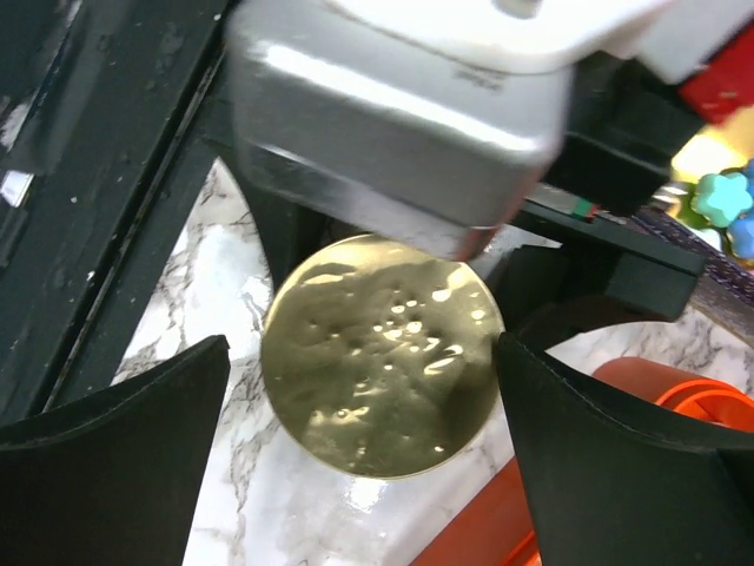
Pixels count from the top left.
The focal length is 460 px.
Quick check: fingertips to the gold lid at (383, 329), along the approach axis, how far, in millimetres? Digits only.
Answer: 6
